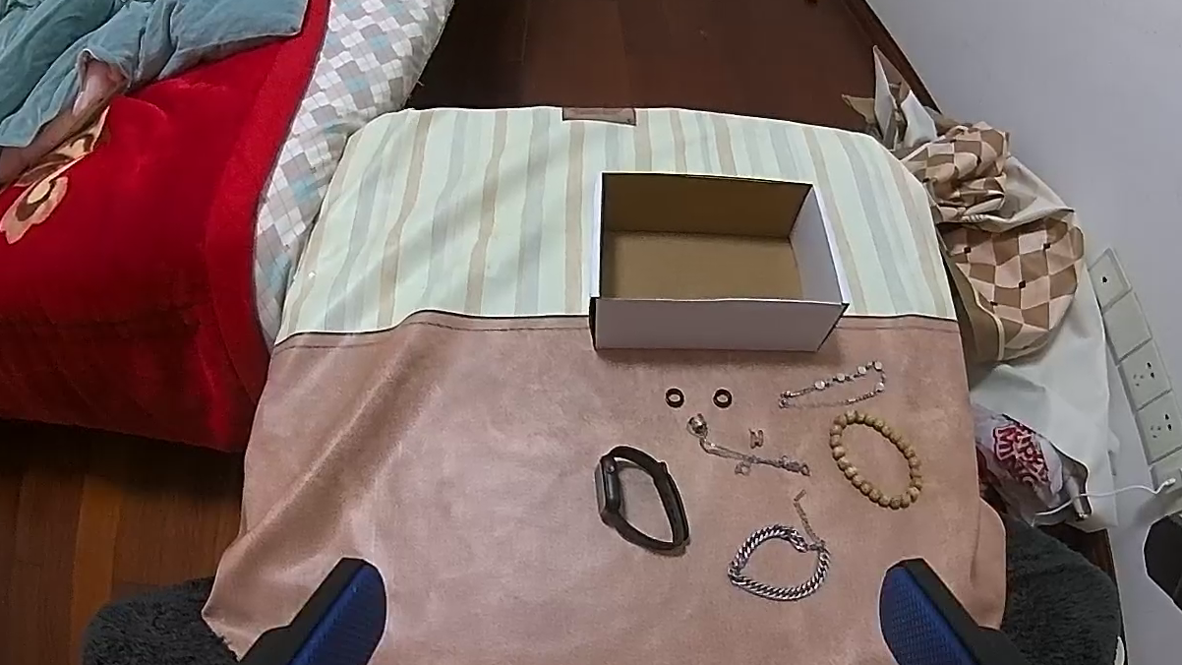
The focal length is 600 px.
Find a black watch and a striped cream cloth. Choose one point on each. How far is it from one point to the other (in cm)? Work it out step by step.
Black watch: at (611, 498), depth ≈ 40.3 cm
Striped cream cloth: at (446, 209), depth ≈ 50.2 cm
Offset in the image plane ≈ 27.7 cm
Depth offset = 50.2 − 40.3 = 9.9 cm
Distance = √(offset in the image plane² + depth offset²) = √(27.7² + 9.9²) = 29.4 cm
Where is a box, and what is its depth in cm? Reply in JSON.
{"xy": [698, 262], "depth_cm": 49.7}
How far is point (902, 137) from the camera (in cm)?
96.4
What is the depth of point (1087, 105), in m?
0.733
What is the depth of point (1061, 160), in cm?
83.6
